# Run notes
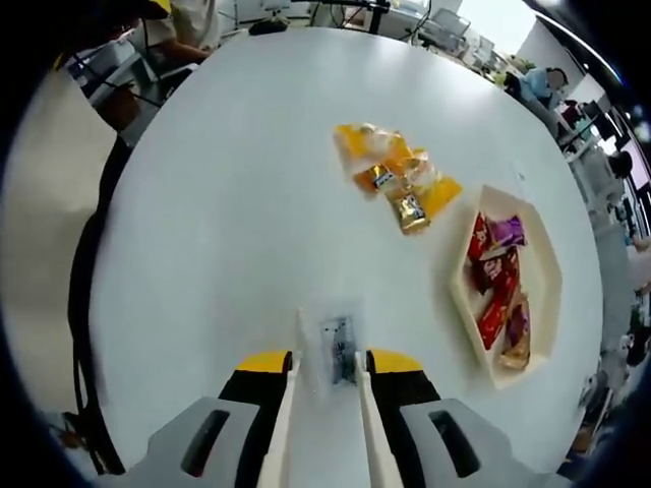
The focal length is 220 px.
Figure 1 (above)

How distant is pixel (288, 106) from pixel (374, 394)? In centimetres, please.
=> 27.4
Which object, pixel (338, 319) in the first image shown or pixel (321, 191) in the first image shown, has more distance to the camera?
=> pixel (321, 191) in the first image shown
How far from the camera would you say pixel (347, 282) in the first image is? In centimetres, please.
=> 15.8
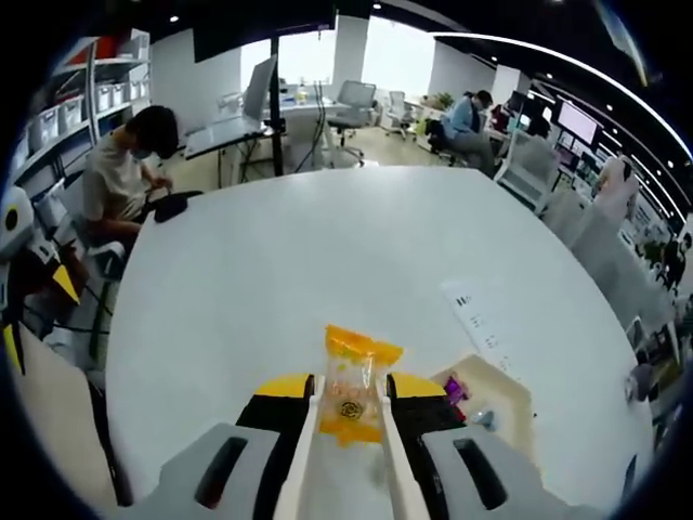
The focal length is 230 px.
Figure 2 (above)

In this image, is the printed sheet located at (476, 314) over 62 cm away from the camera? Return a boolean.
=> false
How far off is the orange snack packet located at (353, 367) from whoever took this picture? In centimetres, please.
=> 12.5
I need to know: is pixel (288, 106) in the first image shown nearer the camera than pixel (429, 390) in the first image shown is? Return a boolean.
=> false
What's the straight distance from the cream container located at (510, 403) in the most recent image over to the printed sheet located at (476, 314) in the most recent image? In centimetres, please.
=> 15.4
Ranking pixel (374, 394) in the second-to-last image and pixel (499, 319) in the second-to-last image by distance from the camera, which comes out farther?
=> pixel (499, 319) in the second-to-last image
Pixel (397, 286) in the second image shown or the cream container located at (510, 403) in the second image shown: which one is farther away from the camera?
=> pixel (397, 286) in the second image shown
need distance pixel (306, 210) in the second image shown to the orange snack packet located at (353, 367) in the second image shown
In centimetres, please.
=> 39.4
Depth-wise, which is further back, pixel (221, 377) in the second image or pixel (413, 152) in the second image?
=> pixel (413, 152) in the second image
